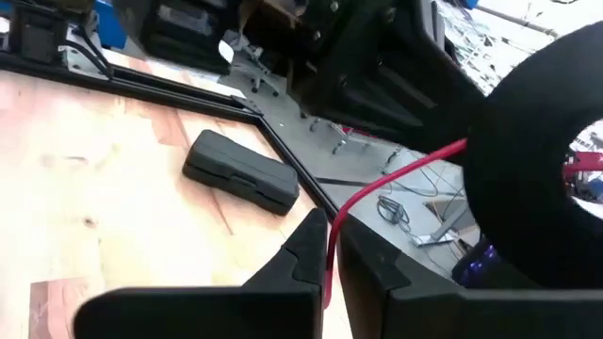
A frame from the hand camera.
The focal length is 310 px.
the reel at (537,179) side-to-side offset: Right: 4.7 cm
